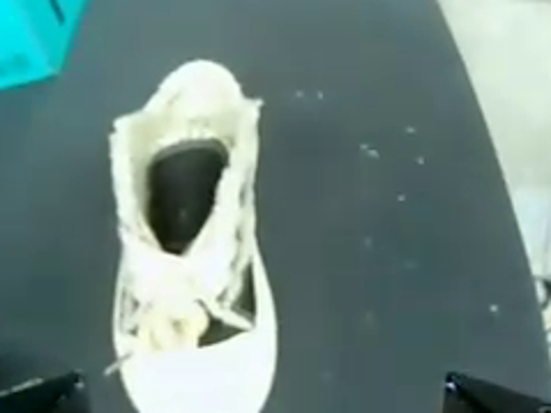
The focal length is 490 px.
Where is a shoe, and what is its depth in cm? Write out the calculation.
Pixel: (194, 338)
Edges: (122, 255), (258, 254)
Span in the image = sqrt((258 - 122)^2 + (255 - 254)^2) = 136 px
Actual span: about 7.3 cm
Distance = focal length * actual span / span in the image = 490 * 7.3 / 136 = 26.3 cm
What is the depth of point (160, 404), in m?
0.243
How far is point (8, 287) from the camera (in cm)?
34.2
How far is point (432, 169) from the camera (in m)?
0.353
